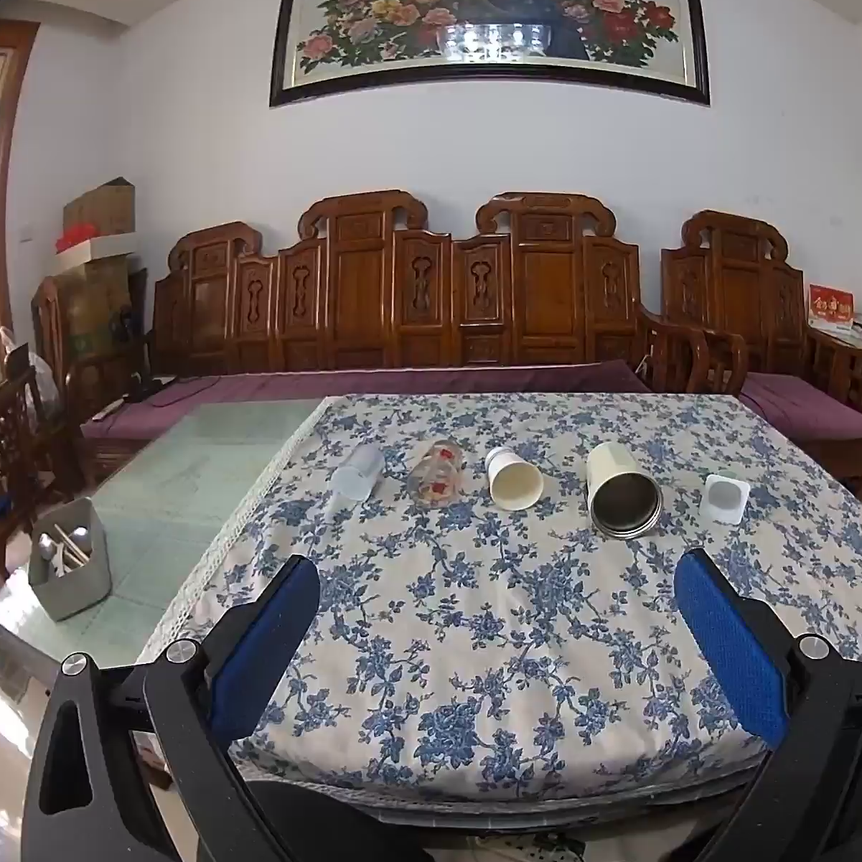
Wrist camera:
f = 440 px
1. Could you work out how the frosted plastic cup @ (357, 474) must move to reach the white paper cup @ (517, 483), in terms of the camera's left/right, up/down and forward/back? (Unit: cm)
Right 21.9 cm, down 0.9 cm, back 0.9 cm.
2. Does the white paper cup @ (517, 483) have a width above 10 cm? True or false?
False.
